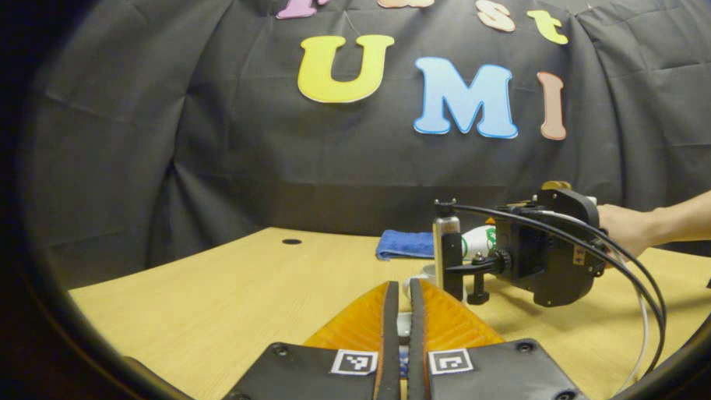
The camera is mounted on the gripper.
The difference in camera distance, the point at [582, 171] minus the point at [294, 313], is 14.8 inches.
The difference in camera distance, the point at [479, 167] minus the point at [252, 322], is 18.3 inches.
The 3D distance between the point at [294, 313] and the point at [487, 171] comes to 29.3 inches.
The point at [487, 171] lies at roughly 29.4 inches from the camera.
Measured from the camera, the point at [286, 103] is 30.5 inches away.
The point at [202, 100] appears at a camera distance of 30.1 inches.
The 3D distance between the point at [286, 103] and the point at [202, 100] comes to 14.5 inches.
